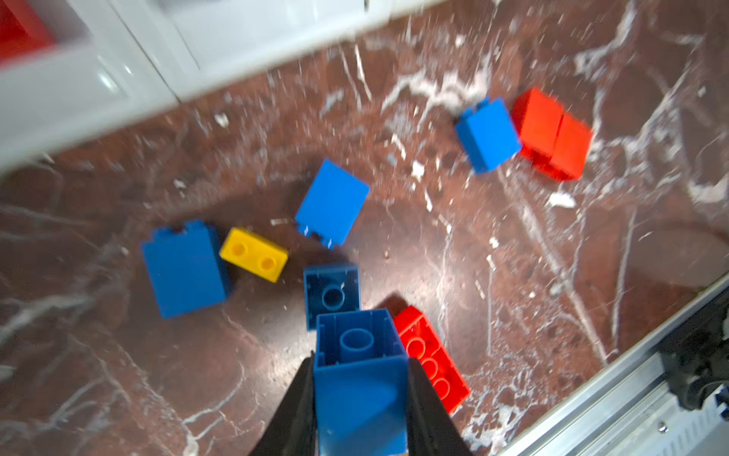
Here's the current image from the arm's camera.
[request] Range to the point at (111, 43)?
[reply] around 3.8 in
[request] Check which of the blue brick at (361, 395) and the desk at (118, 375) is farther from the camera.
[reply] the desk
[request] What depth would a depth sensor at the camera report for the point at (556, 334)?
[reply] around 8.5 in
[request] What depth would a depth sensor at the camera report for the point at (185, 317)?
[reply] around 5.8 in
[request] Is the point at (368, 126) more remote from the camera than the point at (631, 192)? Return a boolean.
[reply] false
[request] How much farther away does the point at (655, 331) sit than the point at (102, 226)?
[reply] around 4.2 in
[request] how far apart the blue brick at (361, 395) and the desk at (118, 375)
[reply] around 5.9 in
